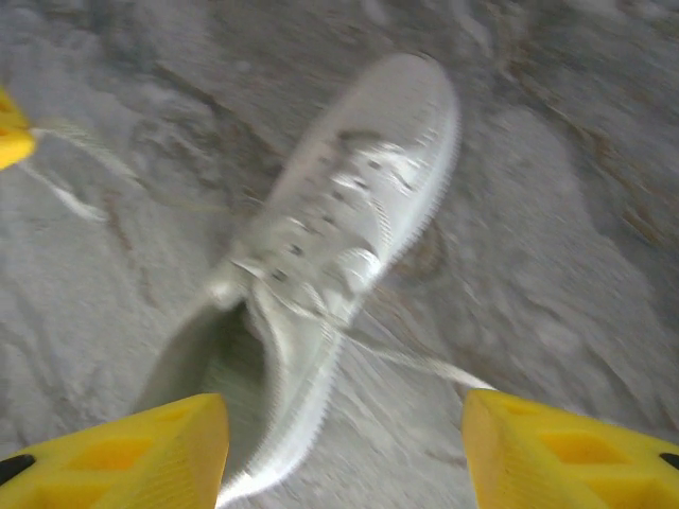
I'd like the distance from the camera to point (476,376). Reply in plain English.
Depth: 23.9 cm.
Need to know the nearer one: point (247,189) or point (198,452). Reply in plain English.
It's point (198,452).
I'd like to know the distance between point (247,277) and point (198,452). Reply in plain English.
roughly 10.0 cm
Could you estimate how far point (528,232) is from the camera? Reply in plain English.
Approximately 25.3 cm.
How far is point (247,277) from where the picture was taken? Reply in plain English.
I'd say 17.3 cm.
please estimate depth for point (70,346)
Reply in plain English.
It's roughly 31.1 cm from the lens.
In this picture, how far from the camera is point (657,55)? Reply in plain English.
I'd estimate 26.2 cm.
